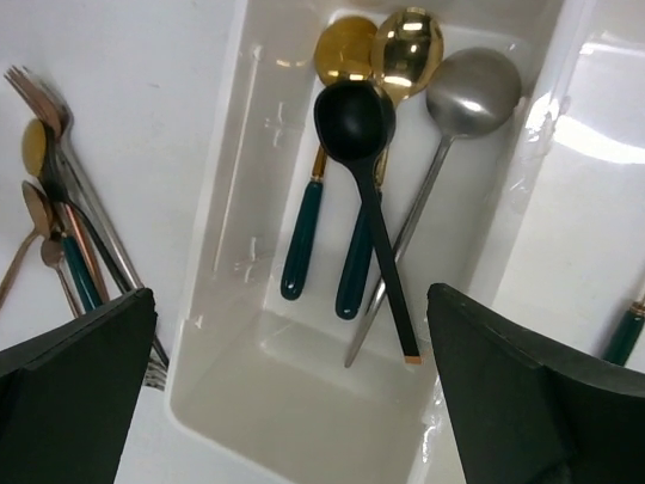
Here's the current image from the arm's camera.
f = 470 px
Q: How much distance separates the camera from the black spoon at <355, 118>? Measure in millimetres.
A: approximately 260 millimetres
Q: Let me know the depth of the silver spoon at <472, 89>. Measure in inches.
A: approximately 10.1 inches
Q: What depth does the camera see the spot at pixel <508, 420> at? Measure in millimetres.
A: approximately 91 millimetres
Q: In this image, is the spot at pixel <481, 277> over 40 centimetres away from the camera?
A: no
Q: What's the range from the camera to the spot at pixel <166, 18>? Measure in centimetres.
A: approximately 32.9 centimetres
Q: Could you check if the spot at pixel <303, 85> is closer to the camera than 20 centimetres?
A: no
